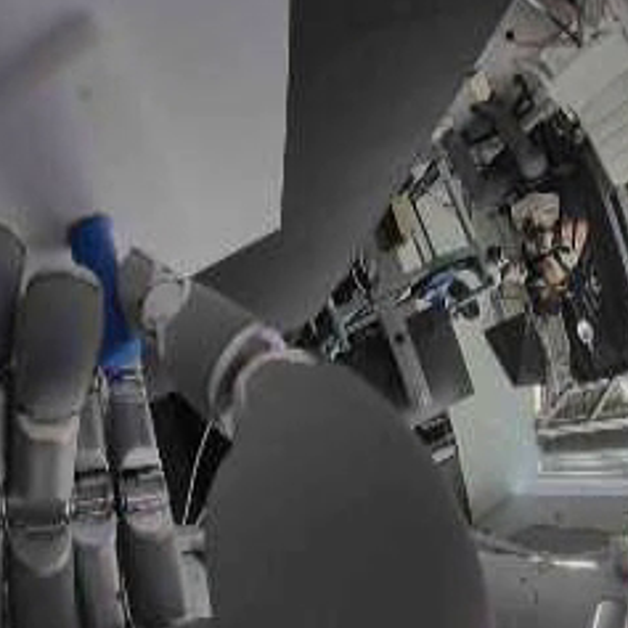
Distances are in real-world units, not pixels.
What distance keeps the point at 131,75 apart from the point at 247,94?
44 mm

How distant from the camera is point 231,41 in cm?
9.4

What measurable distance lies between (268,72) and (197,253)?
0.339 ft

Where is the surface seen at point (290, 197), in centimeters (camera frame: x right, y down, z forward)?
(-1.2, -5.4, 21.0)

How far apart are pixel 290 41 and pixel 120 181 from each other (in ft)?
0.224

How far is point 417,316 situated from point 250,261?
1183 millimetres

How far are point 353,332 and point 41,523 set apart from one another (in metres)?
1.366

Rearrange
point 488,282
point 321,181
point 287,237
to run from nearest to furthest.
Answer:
1. point 321,181
2. point 287,237
3. point 488,282

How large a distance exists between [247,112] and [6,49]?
0.082 metres

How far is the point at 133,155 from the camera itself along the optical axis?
105 mm

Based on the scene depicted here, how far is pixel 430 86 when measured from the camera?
0.176 metres

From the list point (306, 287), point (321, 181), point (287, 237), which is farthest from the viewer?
point (306, 287)

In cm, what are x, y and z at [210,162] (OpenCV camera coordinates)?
(-3.7, -4.9, 13.6)

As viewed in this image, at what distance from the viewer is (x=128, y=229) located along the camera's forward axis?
0.135 m

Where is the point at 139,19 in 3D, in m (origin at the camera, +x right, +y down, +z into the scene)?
(-0.035, -0.059, 0.071)

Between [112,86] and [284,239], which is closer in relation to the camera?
[112,86]

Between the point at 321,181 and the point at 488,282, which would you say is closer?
the point at 321,181

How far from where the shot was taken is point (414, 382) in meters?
1.253

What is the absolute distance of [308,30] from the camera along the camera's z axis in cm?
11.1

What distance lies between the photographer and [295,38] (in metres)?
0.111

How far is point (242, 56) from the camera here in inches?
4.00

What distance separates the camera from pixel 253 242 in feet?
0.781
